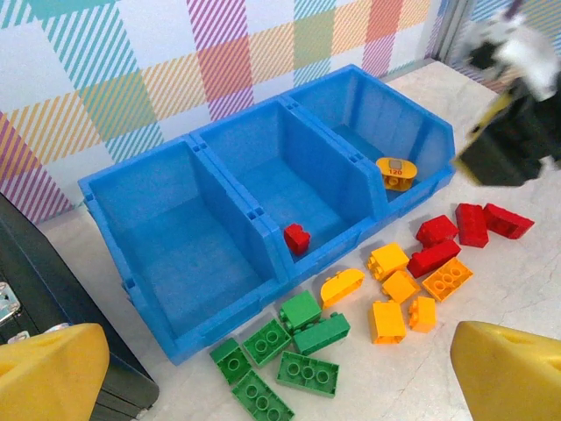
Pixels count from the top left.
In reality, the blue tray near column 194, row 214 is 9.7 inches wide.
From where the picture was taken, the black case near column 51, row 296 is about 9.1 inches away.
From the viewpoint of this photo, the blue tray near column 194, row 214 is 20.6 inches away.
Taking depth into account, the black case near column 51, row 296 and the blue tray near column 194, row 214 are 11.8 inches apart.
